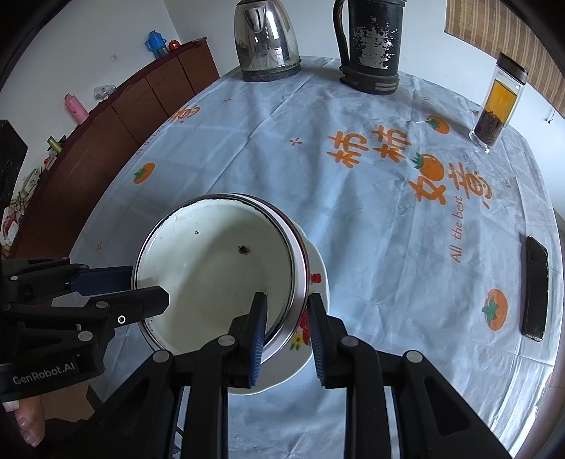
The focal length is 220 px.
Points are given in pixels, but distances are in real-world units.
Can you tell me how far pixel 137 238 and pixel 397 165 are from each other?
15.65 inches

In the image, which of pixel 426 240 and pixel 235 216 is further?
pixel 426 240

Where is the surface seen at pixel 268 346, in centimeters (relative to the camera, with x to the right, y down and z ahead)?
(-0.9, 5.6, 10.8)

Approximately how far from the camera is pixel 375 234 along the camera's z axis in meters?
0.228

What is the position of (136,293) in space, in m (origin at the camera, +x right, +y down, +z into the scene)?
(-0.086, 0.030, 0.102)

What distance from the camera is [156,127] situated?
1.569 metres

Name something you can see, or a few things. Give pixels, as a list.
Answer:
- glass tea bottle (498,102)
- brown sideboard (106,134)
- black jug (369,46)
- steel kettle (267,39)
- black phone (537,286)

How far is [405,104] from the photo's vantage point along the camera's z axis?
0.332 meters

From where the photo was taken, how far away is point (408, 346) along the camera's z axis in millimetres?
174

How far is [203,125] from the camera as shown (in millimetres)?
372

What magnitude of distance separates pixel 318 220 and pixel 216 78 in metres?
2.582

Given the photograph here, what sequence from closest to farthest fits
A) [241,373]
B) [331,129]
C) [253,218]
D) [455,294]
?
[241,373] → [253,218] → [455,294] → [331,129]

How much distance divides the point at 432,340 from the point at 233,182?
315 mm

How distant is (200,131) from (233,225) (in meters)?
0.321

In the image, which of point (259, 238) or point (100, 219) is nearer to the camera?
point (259, 238)

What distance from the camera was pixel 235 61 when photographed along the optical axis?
1.643m

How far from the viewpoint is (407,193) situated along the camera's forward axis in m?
0.244

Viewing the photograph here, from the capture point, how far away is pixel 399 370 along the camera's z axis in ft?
0.211
